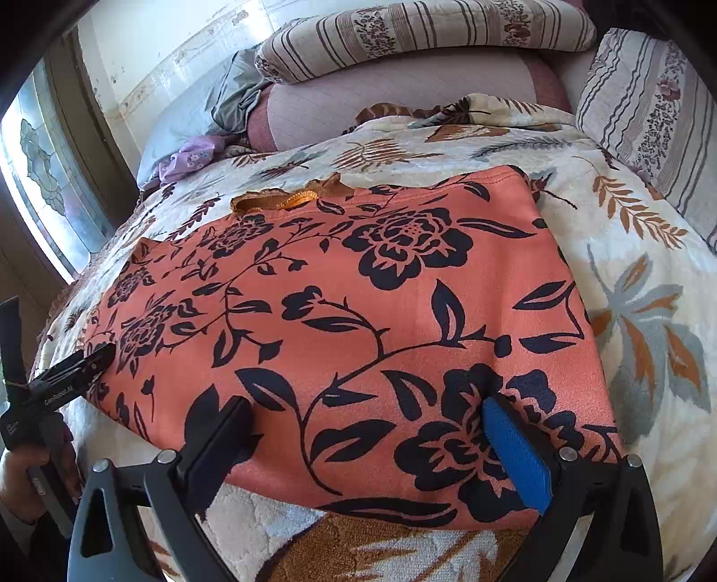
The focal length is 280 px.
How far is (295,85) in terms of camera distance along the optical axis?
0.472 metres

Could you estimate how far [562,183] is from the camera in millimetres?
205

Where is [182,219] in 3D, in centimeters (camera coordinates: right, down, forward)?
(-33.8, -18.0, 41.1)

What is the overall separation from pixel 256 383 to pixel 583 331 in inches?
5.80

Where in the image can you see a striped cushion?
(650,112)

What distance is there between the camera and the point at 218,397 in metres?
0.112

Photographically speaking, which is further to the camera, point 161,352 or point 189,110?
point 189,110

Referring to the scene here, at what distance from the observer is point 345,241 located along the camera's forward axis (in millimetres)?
177

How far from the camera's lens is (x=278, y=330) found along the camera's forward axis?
0.137m

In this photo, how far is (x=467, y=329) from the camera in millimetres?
116

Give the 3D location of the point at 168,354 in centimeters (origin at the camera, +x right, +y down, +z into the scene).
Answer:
(-11.9, 2.4, 13.6)

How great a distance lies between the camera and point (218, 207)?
0.384 m

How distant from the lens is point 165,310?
0.592 ft

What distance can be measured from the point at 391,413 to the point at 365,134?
525mm

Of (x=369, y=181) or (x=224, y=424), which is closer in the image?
(x=224, y=424)

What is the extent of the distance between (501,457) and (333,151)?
49.1cm

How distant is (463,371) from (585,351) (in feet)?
0.185

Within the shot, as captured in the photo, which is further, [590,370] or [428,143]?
[428,143]
